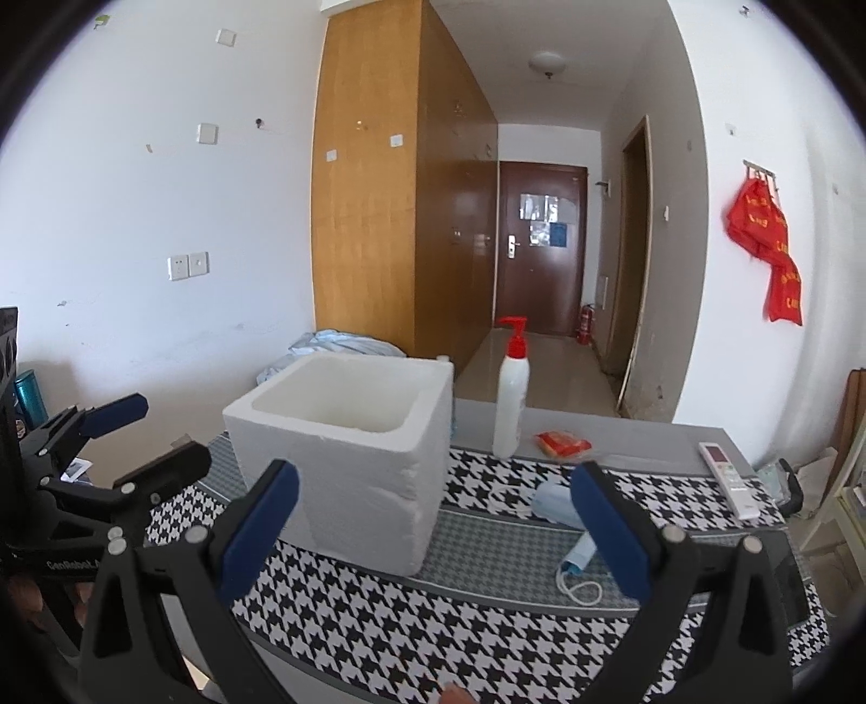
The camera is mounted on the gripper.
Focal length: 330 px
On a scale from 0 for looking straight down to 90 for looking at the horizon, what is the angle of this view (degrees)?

71

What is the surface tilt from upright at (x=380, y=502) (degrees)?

1

